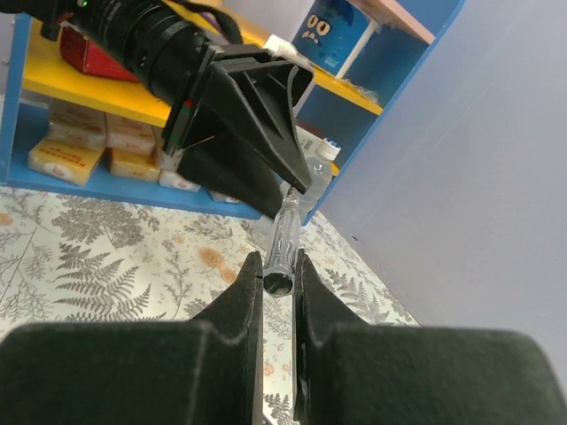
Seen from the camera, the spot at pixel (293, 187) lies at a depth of 7.8 inches.
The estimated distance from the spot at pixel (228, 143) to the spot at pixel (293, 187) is 2.4 inches.
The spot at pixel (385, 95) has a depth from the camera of 23.7 inches.
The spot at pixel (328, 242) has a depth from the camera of 28.8 inches.
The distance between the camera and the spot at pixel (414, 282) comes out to 27.9 inches.
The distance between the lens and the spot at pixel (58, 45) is 17.4 inches.
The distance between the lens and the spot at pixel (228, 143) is 9.0 inches.
